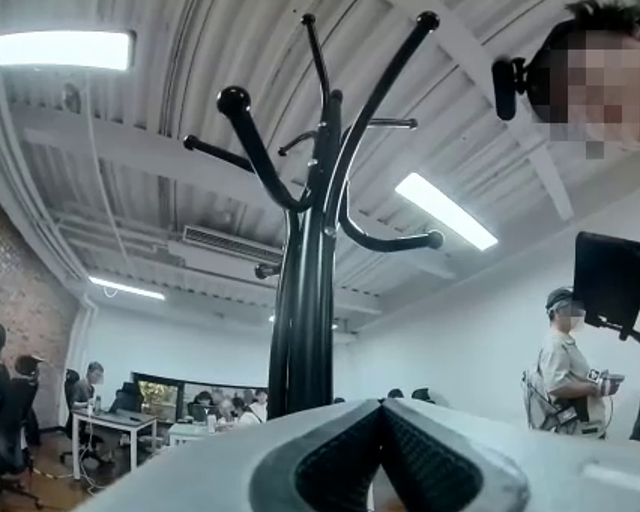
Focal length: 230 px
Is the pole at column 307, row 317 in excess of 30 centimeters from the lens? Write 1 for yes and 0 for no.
0
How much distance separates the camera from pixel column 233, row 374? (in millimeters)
About 4257 millimeters from the camera.
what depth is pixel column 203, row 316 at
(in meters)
Its depth is about 4.077 meters.
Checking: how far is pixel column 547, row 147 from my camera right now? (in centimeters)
It's 138.4 centimeters away.
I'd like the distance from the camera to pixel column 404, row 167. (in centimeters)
Maybe 195.9 centimeters.
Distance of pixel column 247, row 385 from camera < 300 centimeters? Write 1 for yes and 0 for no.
0
